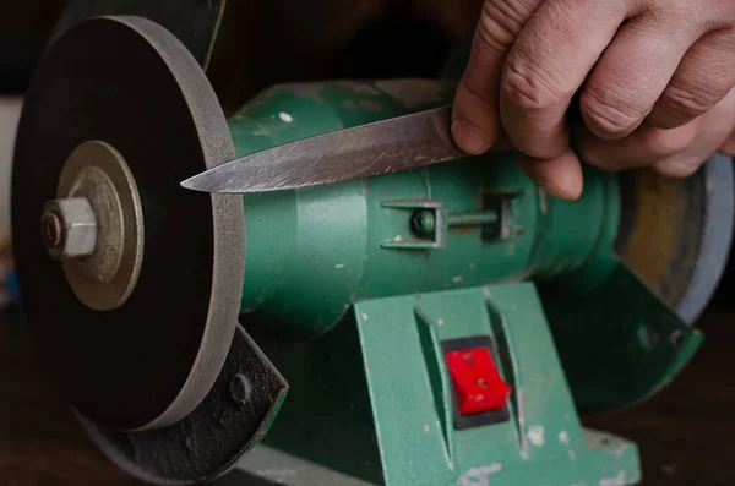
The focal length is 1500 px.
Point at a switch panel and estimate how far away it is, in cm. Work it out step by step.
Pixel: (475, 382)
Endpoints: (464, 338), (485, 424)
Size in the image = sqrt((485 - 464)**2 + (424 - 338)**2) = 89 px
Actual size ~ 3.4 cm
Depth = focal length * actual size / size in the image = 1500 * 3.4 / 89 = 57.3 cm
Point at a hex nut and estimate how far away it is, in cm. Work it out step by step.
Pixel: (69, 228)
Endpoints: (65, 200), (72, 257)
Size in the image = sqrt((72 - 65)**2 + (257 - 200)**2) = 57 px
Actual size ~ 2.1 cm
Depth = focal length * actual size / size in the image = 1500 * 2.1 / 57 = 55.3 cm
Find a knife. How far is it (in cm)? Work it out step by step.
Pixel: (338, 157)
Endpoints: (184, 186), (448, 132)
Size in the image = sqrt((448 - 184)**2 + (186 - 132)**2) = 269 px
Actual size ~ 9.4 cm
Depth = focal length * actual size / size in the image = 1500 * 9.4 / 269 = 52.4 cm
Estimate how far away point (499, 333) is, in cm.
60.9
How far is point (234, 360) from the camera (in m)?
0.534
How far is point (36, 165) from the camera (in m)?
0.587
